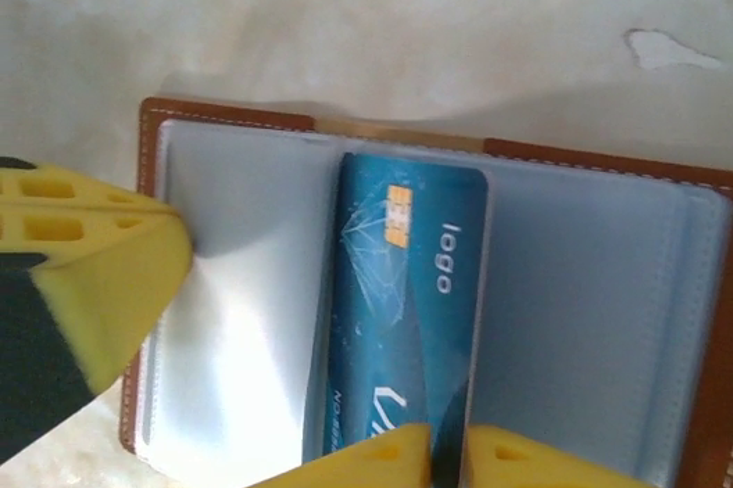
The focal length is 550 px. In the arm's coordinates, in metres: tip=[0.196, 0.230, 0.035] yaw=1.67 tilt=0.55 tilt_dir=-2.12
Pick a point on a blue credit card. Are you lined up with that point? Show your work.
Blue credit card: pixel (411, 218)
Spot straight below the gripper: (448, 451)
Offset right in the image ≈ -0.010 m
Offset up in the image ≈ 0.039 m
Image right, in the arm's axes = (cos(yaw), sin(yaw)) = (cos(1.67), sin(1.67)) = (-0.099, 0.995)
Image up, in the arm's axes = (-sin(yaw), cos(yaw)) = (-0.995, -0.099)
Move = offset right · image right + offset up · image up = -0.010 · (-0.099, 0.995) + 0.039 · (-0.995, -0.099) = (-0.038, -0.014) m
New position = tip + move = (0.196, 0.230) + (-0.038, -0.014) = (0.158, 0.216) m
Length of the move = √((-0.038)² + (-0.014)²) = 0.040 m
Lined up (within 0.02 m)? 0.040 ≥ 0.02, so no
